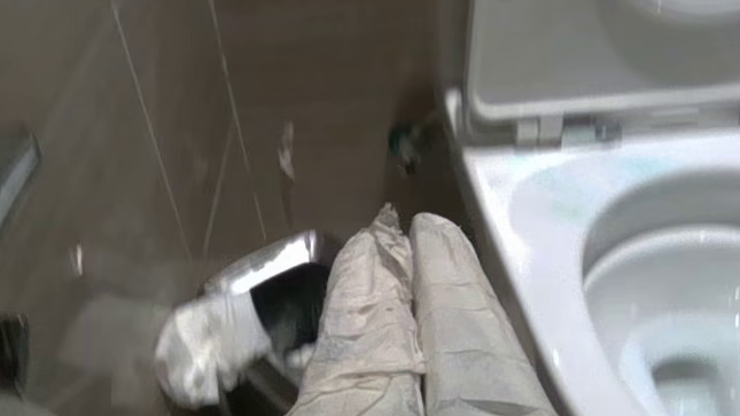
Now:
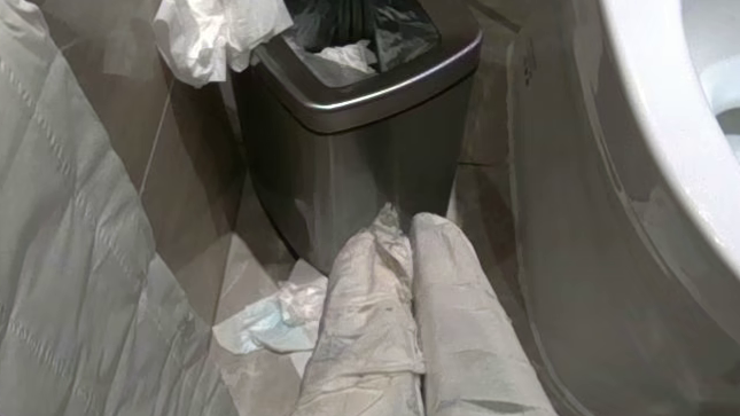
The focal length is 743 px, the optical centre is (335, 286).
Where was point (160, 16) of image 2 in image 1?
[158, 355]
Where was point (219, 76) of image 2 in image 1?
[213, 395]
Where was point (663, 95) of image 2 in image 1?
[585, 380]
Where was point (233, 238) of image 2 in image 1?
out of view
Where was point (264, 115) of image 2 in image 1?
out of view
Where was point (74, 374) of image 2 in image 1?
out of view
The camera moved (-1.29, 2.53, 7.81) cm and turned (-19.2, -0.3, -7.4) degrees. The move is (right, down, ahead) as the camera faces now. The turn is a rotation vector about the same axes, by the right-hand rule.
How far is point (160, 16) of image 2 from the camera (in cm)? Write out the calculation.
Same point in image 1: (158, 355)
Lens distortion: small
Without the rotation = (158, 355) rotated by (19.2, 0.3, 7.4) degrees = (166, 79)
Parallax in y = 79 - 16 = 63 px
Pixels from centre = 79 - 286 = -207 px
Depth = (focal length * move down - pixels from centre * move ahead) / parallax = (743 * 2.53 - (-207) * 7.81) / 63 = (1879.79 - (-1616.67)) / 63 = 3496.46 / 63 = 55.5 cm
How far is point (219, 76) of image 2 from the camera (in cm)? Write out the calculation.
Same point in image 1: (213, 395)
Lens distortion: small
Without the rotation = (213, 395) rotated by (19.2, 0.3, 7.4) degrees = (219, 128)
Parallax in y = 128 - 76 = 52 px
Pixels from centre = 128 - 286 = -158 px
Depth = (focal length * move down - pixels from centre * move ahead) / parallax = (743 * 2.53 - (-158) * 7.81) / 52 = (1879.79 - (-1233.98)) / 52 = 3113.77 / 52 = 59.9 cm
